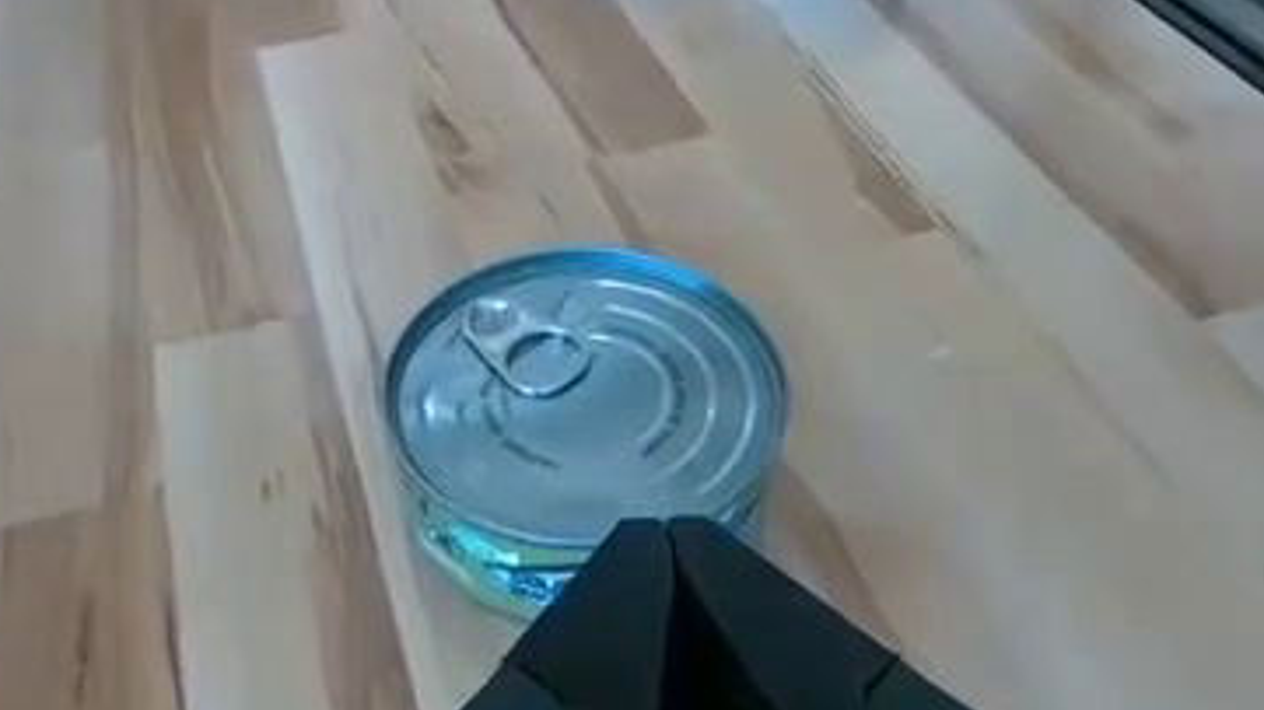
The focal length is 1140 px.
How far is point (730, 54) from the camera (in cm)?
39.4
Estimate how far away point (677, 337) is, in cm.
25.3
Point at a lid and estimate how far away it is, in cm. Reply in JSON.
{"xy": [582, 379], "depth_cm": 24.6}
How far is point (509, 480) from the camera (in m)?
0.23
